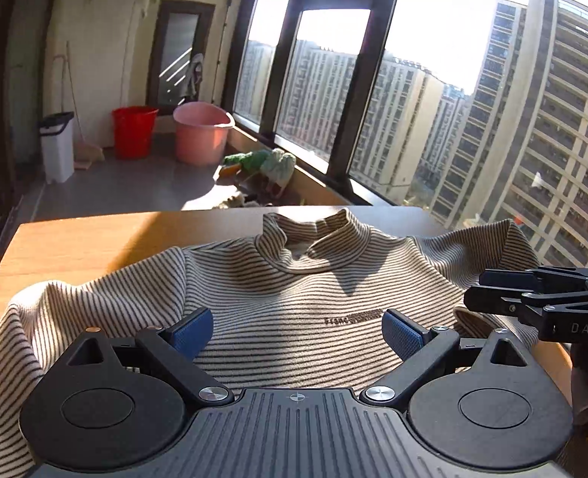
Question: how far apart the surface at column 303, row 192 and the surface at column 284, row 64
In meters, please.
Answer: 0.843 meters

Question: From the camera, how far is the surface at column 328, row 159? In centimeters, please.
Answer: 144.9 centimeters

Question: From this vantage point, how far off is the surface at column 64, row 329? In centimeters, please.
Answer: 13.6 centimeters

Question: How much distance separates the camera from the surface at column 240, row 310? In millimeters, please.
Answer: 192 millimeters

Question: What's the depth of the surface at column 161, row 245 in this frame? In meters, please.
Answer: 0.236 meters

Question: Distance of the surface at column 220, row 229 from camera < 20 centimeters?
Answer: nope

